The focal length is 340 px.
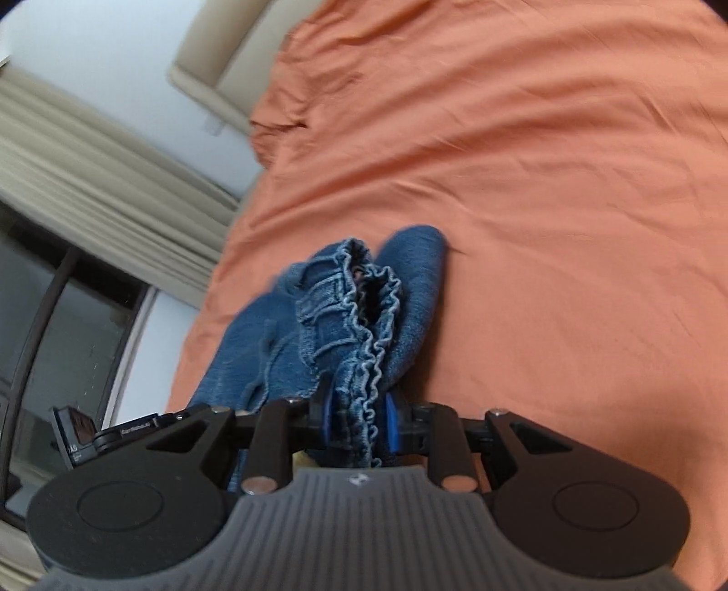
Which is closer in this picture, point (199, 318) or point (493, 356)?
point (493, 356)

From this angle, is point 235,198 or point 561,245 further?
point 235,198

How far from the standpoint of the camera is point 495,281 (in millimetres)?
164

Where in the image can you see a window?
(59, 328)

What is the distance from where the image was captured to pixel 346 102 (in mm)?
499

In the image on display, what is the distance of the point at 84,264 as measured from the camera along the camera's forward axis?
46.94 inches

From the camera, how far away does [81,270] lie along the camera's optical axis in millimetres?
1200

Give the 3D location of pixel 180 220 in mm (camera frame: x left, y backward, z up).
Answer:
(794, -1297, 367)

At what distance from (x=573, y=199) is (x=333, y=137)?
16.44 inches

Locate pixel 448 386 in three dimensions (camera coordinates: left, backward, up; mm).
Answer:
(-42, -159, -40)

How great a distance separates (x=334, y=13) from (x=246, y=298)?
2.141ft

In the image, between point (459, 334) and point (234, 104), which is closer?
point (459, 334)

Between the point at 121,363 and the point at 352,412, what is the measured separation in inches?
53.10

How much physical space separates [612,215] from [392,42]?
1.913 ft

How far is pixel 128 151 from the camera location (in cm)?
121.3

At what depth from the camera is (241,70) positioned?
943mm

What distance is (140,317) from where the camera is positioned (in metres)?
1.199

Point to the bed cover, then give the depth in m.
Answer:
(568,181), 0.145 m

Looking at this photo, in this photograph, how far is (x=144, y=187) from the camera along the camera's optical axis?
1223mm

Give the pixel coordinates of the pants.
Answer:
(272, 345)
